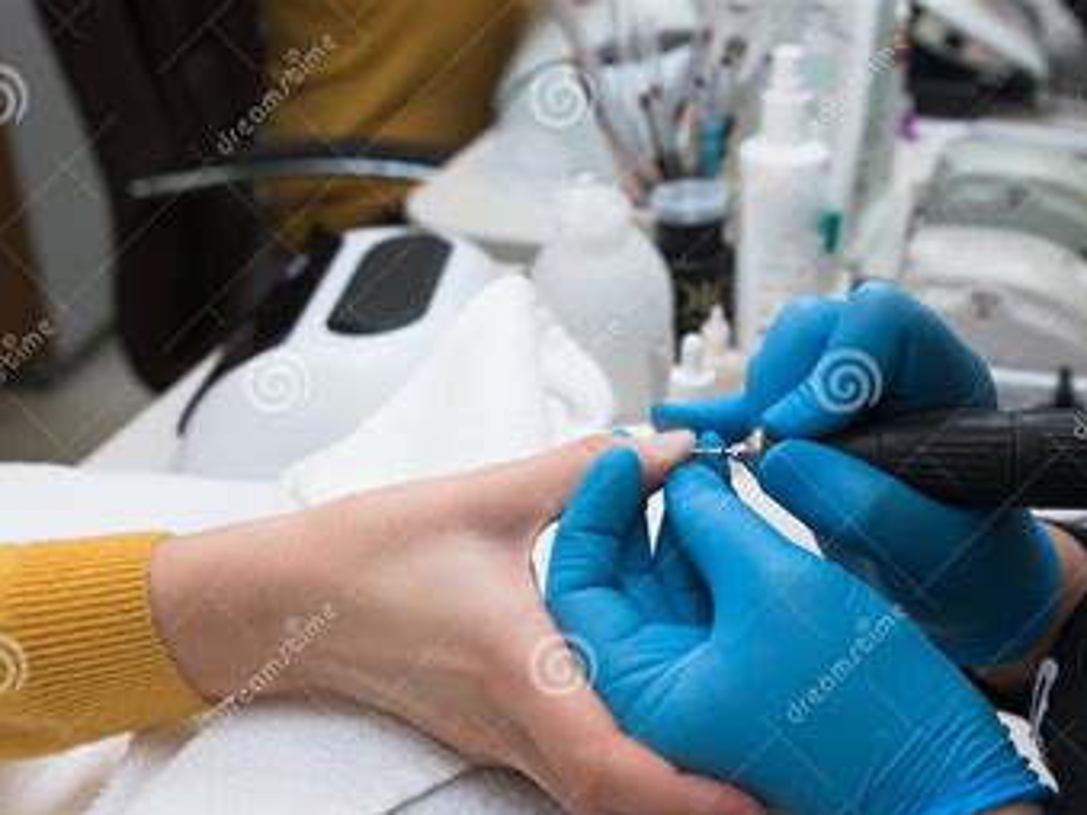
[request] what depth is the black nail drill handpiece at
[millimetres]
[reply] 539
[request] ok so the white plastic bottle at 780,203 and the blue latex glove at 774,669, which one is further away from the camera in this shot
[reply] white plastic bottle
